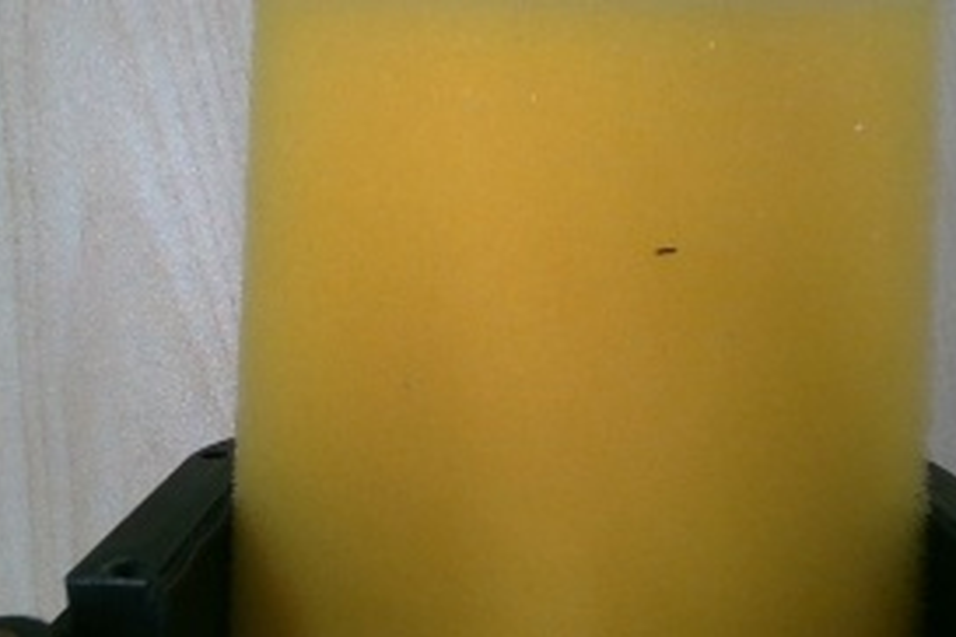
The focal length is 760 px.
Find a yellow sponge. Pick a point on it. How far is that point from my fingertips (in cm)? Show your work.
Where the fingertips would meet: pixel (535, 463), depth: about 11.2 cm
Yellow sponge: pixel (583, 421), depth: about 6.3 cm
Ahead = object depth - fingertip depth = 6.3 - 11.2 = -4.9 cm
Right of the fingertips: about 0.0 cm
Down from the fingertips: about -0.6 cm
Total distance = sqrt(ahead^2 + right^2 + down^2) = sqrt((-4.9)^2 + 0.0^2 + (-0.6)^2) = 4.9 cm
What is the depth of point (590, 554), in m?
0.063
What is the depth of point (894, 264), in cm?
6.5
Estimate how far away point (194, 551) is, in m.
0.065
